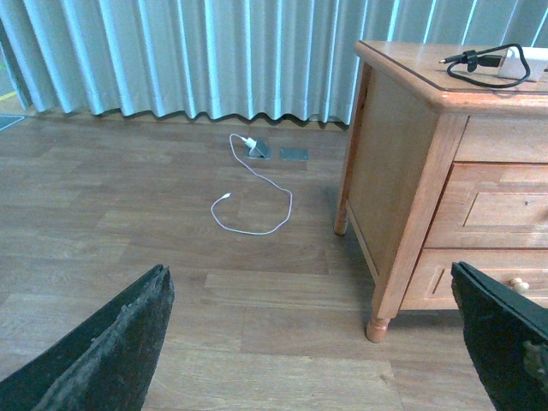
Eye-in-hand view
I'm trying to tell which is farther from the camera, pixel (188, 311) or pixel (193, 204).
pixel (193, 204)
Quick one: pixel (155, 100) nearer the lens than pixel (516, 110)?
no
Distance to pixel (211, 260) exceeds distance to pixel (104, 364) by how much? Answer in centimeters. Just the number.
84.6
